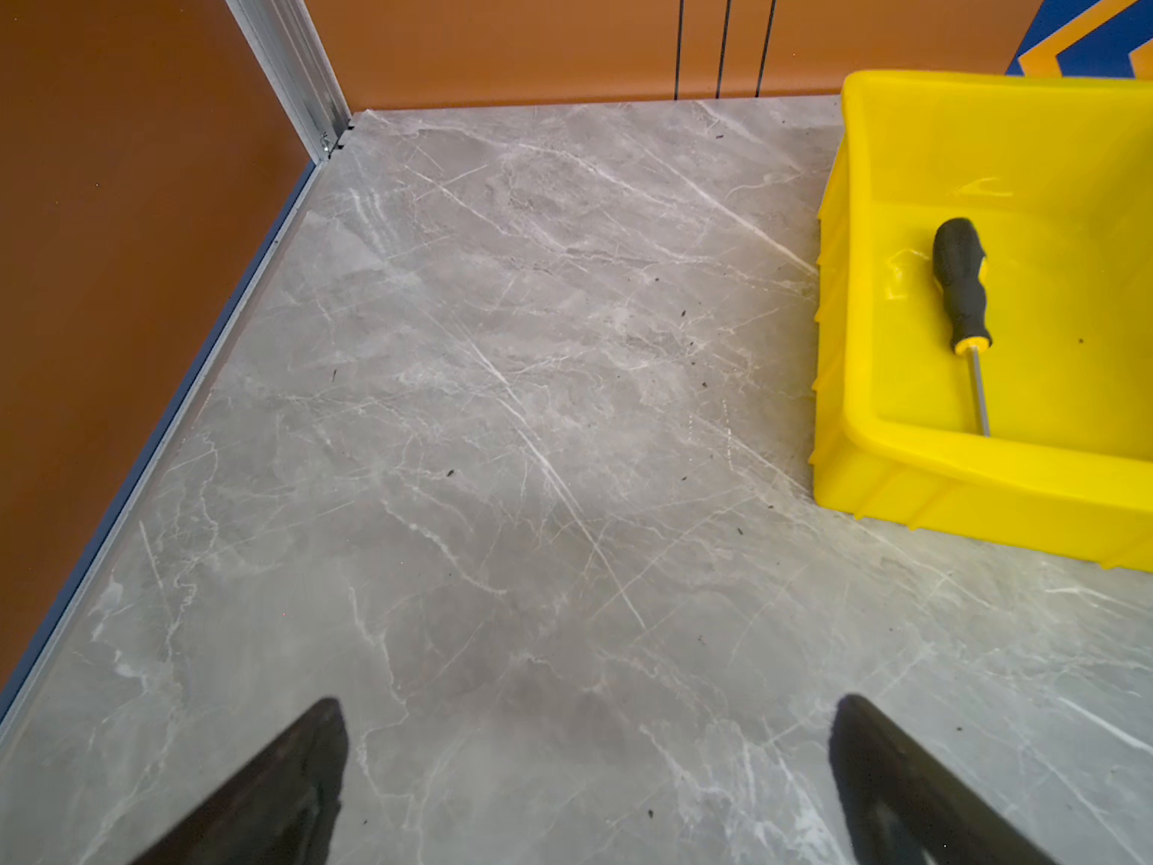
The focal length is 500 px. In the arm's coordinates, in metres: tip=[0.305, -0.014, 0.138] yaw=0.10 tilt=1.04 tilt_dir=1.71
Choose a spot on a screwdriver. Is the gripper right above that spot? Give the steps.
Screwdriver: pixel (963, 286)
Where the gripper would land: (614, 761)
Gap right in the picture ≈ 0.196 m
Gap up in the picture ≈ 0.204 m
Picture right, in the arm's axes = (cos(yaw), sin(yaw)) = (cos(0.10), sin(0.10)) = (0.995, 0.100)
Picture up, in the arm's axes = (-sin(yaw), cos(yaw)) = (-0.100, 0.995)
Move = gap right × picture right + gap up × picture up = 0.196 × (0.995, 0.100) + 0.204 × (-0.100, 0.995) = (0.175, 0.223) m
New position = tip + move = (0.305, -0.014) + (0.175, 0.223) = (0.480, 0.209) m
Distance to move = √(0.175² + 0.223²) = 0.283 m
Lined up (within 0.02 m)? 0.283 ≥ 0.02, so no
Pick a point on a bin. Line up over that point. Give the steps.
Bin: pixel (1056, 497)
Where the gripper would land: (614, 761)
Gap right in the picture ≈ 0.149 m
Gap up in the picture ≈ 0.065 m
Picture right, in the arm's axes = (cos(yaw), sin(yaw)) = (cos(0.10), sin(0.10)) = (0.995, 0.100)
Picture up, in the arm's axes = (-sin(yaw), cos(yaw)) = (-0.100, 0.995)
Move = gap right × picture right + gap up × picture up = 0.149 × (0.995, 0.100) + 0.065 × (-0.100, 0.995) = (0.142, 0.080) m
New position = tip + move = (0.305, -0.014) + (0.142, 0.080) = (0.447, 0.066) m
Distance to move = √(0.142² + 0.080²) = 0.163 m
Lined up before the move (within 0.02 m)? 0.163 ≥ 0.02, so no
